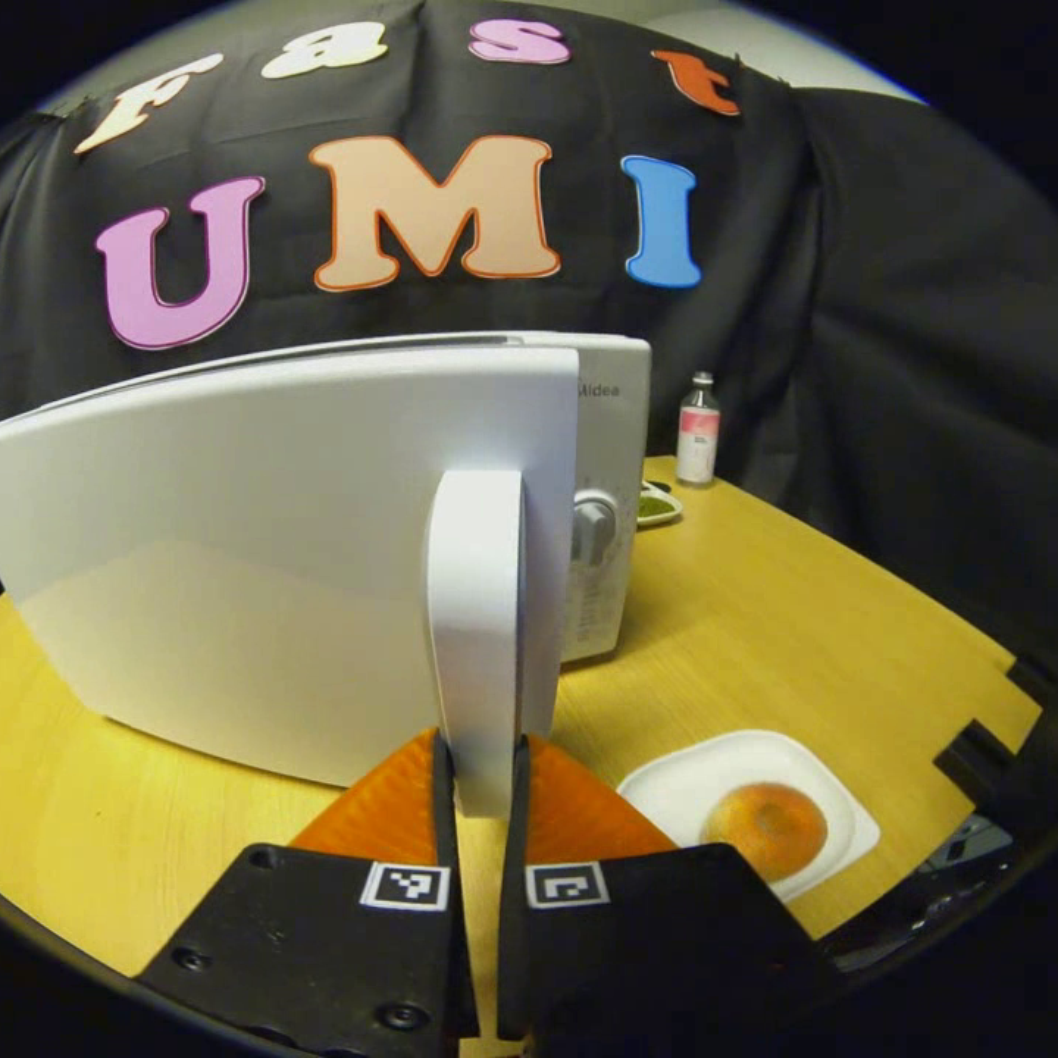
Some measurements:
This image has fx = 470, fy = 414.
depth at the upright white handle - 0.097 meters
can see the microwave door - yes
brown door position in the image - no brown door visible
